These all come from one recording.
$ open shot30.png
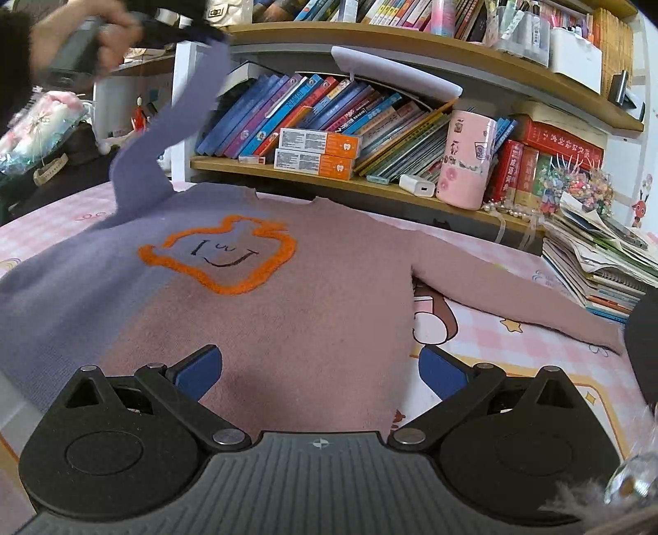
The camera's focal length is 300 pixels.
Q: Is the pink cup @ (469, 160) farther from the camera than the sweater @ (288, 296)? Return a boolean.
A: True
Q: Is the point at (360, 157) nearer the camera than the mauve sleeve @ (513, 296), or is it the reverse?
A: The mauve sleeve @ (513, 296)
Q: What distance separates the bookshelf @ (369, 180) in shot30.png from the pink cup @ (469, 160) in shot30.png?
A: Around 18.7 cm
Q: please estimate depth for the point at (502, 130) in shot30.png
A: Around 45.0 cm
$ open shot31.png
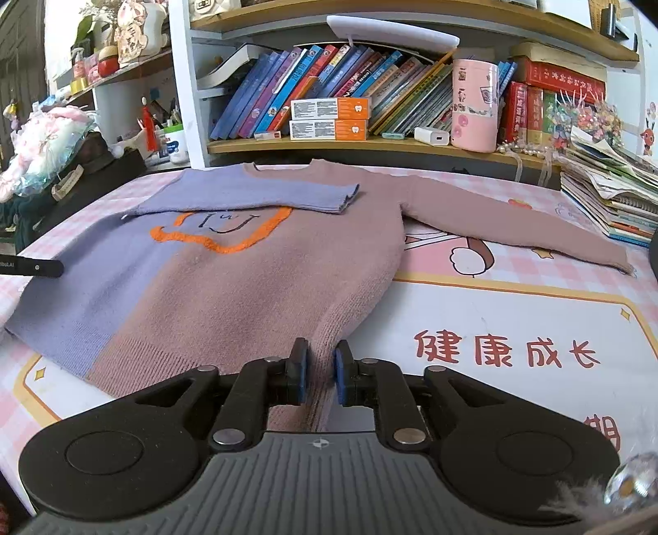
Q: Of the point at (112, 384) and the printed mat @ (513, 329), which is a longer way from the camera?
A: The printed mat @ (513, 329)
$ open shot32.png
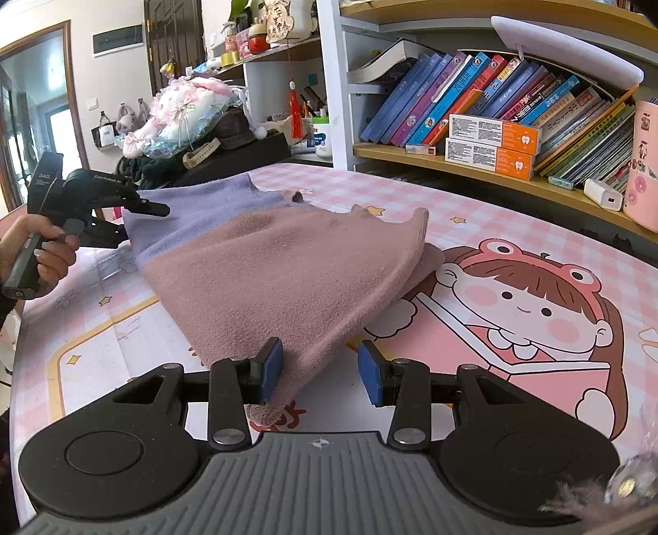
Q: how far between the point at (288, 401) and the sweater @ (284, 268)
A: Around 9.9 cm
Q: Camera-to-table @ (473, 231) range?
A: Around 31.3 cm
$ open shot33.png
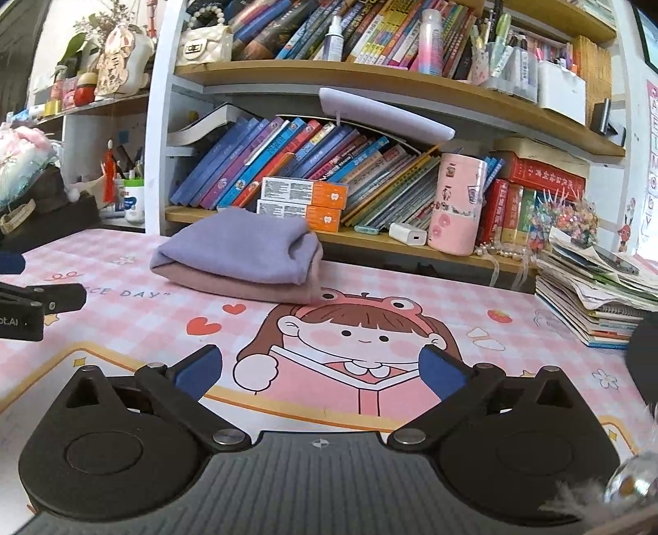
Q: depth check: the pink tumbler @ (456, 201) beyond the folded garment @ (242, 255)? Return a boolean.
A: True
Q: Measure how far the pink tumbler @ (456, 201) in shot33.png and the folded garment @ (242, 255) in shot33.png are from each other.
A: Around 33.5 cm
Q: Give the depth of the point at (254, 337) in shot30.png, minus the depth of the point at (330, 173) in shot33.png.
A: -33.5 cm
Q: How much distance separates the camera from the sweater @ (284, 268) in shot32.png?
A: Around 20.9 cm
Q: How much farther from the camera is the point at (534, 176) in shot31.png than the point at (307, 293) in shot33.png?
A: 12.5 cm
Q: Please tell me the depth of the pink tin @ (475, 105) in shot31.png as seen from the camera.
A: Around 39.8 cm
